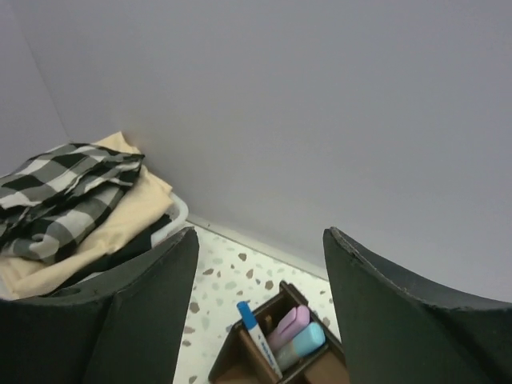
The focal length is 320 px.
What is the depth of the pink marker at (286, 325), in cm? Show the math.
Real span ≈ 2.2 cm
Opposite edges: (281, 320), (295, 335)
Span in pixels = √((295 − 281)² + (335 − 320)²) = 21 px
Depth = focal length × real span / span in pixels = 320 × 2.2 / 21 = 33.5 cm
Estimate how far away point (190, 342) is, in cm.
46.9
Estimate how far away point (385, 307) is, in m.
0.077
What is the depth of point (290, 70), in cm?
40.1
